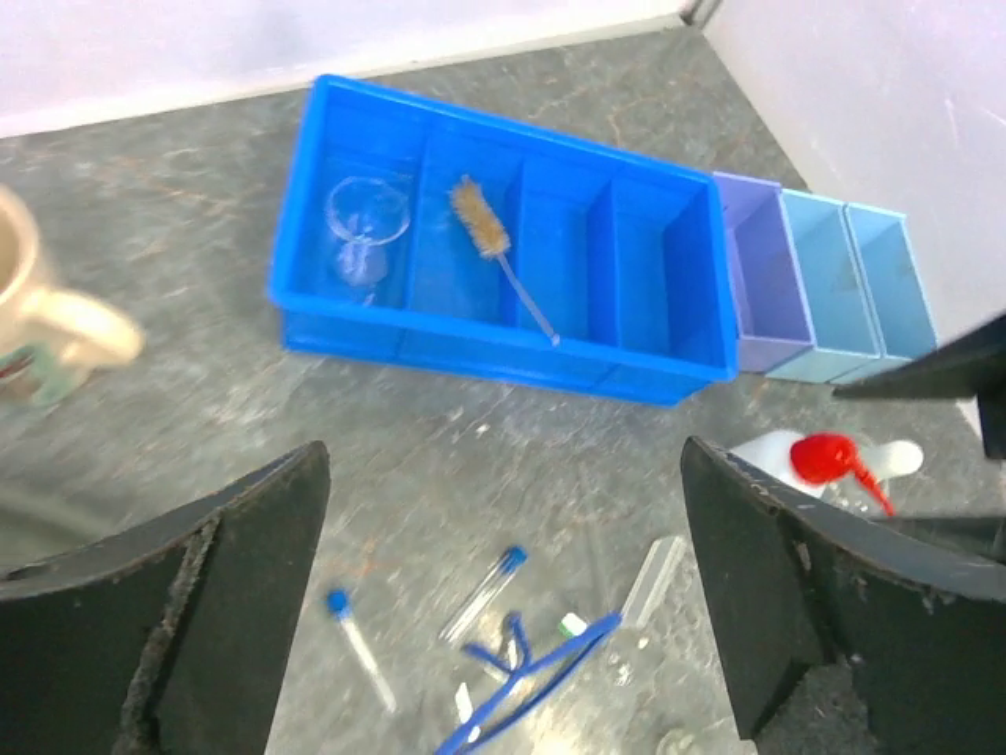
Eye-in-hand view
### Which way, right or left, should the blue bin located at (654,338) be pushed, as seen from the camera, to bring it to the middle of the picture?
left

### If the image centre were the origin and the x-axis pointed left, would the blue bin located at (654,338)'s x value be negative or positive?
negative

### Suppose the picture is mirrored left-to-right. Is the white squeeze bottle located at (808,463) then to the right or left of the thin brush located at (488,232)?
left

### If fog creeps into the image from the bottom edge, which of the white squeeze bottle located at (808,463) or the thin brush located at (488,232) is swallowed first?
the white squeeze bottle

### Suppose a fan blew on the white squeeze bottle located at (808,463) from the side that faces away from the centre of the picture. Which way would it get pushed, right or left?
left

